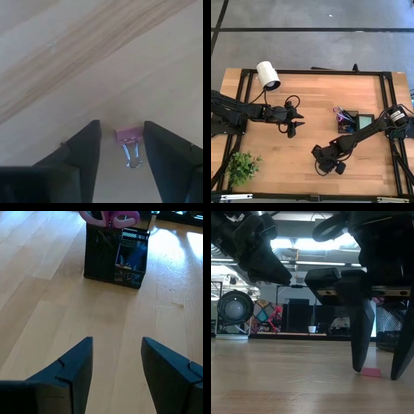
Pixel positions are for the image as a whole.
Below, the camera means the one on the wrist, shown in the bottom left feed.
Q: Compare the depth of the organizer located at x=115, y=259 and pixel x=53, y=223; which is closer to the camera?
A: organizer located at x=115, y=259
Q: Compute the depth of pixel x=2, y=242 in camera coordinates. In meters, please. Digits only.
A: 0.379
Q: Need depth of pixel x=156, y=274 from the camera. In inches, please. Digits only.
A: 14.3
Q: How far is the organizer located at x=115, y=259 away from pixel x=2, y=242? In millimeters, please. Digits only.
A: 257
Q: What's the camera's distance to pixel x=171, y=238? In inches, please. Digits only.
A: 17.8
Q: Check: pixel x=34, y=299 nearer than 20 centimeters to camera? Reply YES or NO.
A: NO
